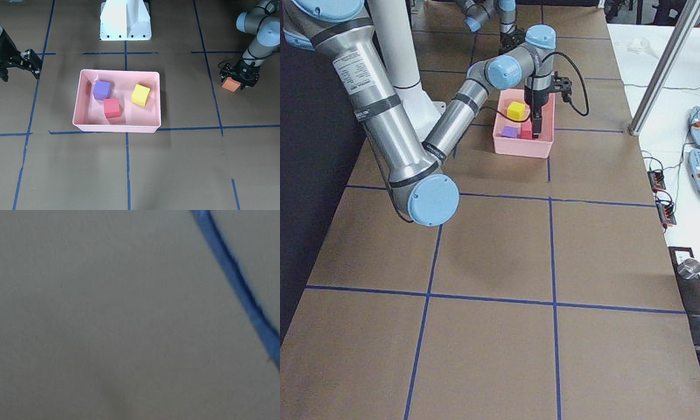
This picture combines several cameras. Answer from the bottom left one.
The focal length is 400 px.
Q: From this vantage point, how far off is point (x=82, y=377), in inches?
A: 6.6 in
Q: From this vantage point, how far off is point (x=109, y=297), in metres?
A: 0.171 m
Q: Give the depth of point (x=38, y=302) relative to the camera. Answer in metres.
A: 0.170 m
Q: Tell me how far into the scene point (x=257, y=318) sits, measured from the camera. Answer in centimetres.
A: 17.1 cm
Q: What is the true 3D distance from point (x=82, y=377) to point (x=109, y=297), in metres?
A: 0.035 m
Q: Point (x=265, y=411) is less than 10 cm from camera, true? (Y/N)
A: N
